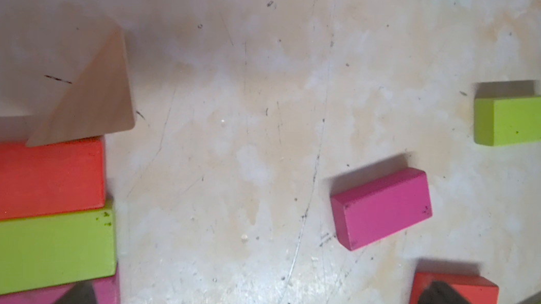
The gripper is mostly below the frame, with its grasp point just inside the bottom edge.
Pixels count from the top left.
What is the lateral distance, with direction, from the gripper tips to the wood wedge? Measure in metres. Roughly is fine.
0.07 m to the left.

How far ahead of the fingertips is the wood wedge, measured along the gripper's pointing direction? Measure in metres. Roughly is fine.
0.07 m.

